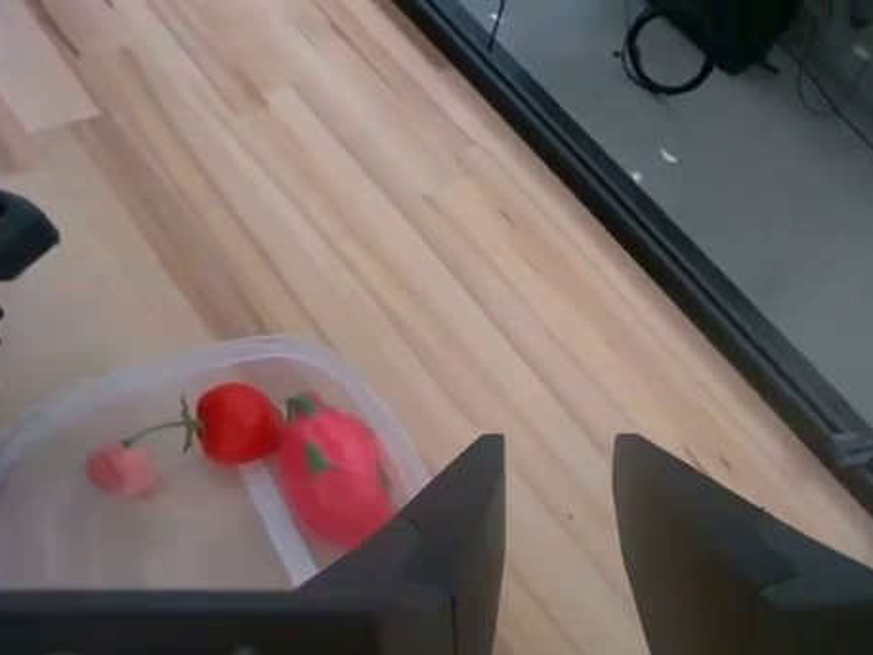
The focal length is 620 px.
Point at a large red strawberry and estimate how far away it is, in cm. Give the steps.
Position in the image: (329, 455)
Endpoints: (280, 481), (379, 461)
Apparent size = √((379 − 280)² + (481 − 461)²) = 101 px
Real size ≈ 4.6 cm
Distance = focal length × real size / apparent size = 620 × 4.6 / 101 = 28.2 cm
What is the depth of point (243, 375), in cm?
29.4
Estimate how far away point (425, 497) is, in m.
0.08
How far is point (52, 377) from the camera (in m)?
0.30
